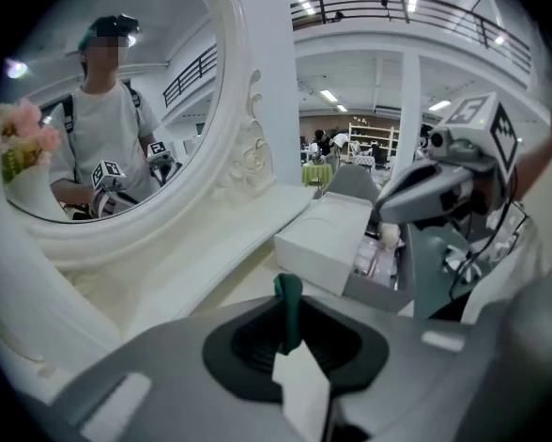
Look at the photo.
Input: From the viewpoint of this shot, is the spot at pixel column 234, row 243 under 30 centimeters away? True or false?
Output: true
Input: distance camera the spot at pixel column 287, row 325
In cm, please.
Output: 9.2 centimeters from the camera.
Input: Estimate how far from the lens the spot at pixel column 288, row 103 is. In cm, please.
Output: The camera is 48.1 centimeters from the spot at pixel column 288, row 103.
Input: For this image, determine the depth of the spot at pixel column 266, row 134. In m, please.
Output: It's about 0.405 meters away.
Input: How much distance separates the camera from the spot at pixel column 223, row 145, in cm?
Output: The camera is 26.1 centimeters from the spot at pixel column 223, row 145.
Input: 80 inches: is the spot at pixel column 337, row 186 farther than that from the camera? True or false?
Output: false
